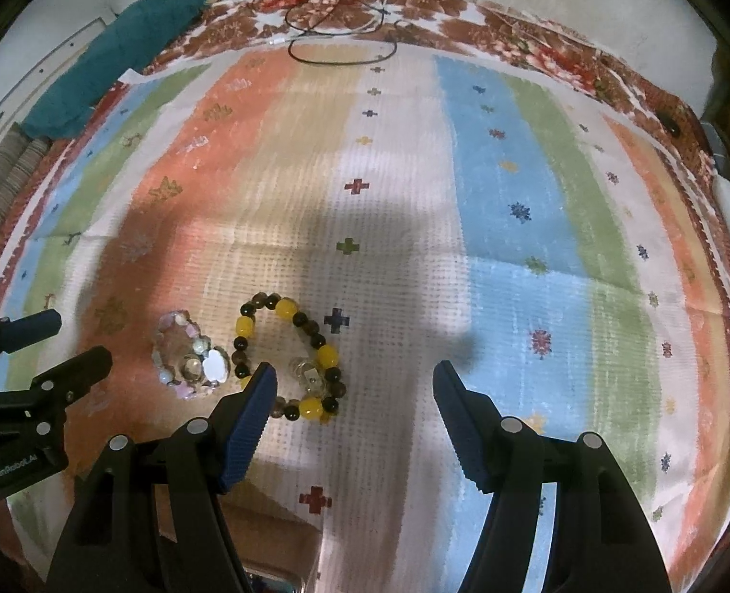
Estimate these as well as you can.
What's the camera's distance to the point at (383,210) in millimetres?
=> About 218 mm.
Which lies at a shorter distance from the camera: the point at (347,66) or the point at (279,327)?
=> The point at (279,327).
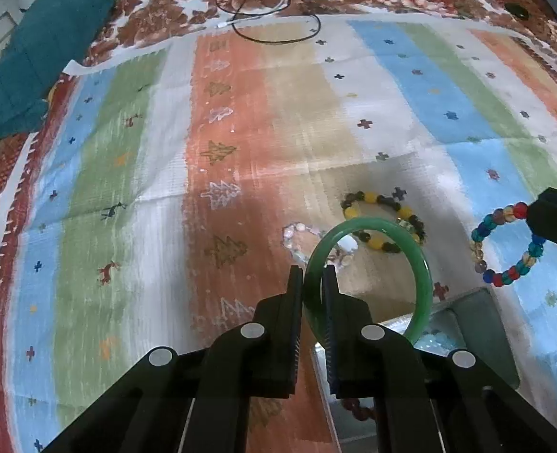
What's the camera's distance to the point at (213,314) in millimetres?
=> About 251 mm.
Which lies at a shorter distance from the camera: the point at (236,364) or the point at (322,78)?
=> The point at (236,364).
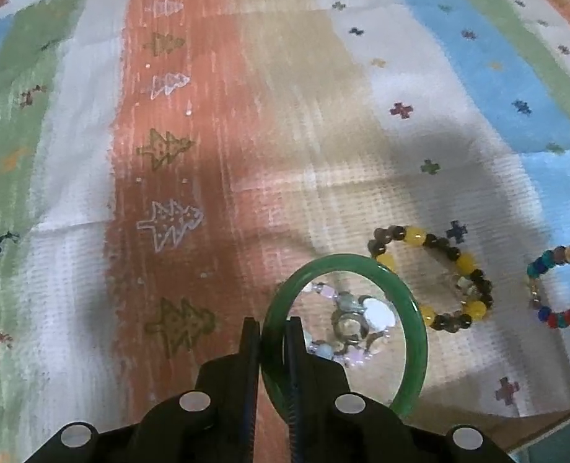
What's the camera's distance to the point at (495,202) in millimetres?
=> About 257 mm.
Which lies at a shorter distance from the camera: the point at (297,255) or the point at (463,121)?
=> The point at (297,255).
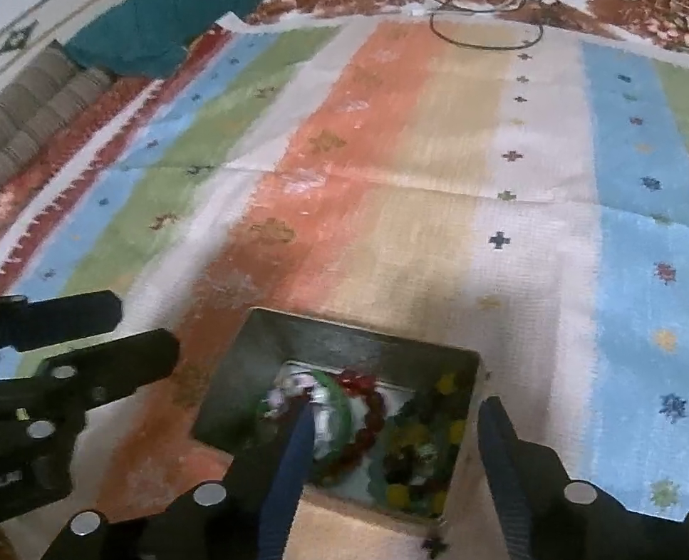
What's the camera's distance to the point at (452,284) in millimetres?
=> About 318 mm.
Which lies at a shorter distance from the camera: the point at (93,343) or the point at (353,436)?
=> The point at (353,436).
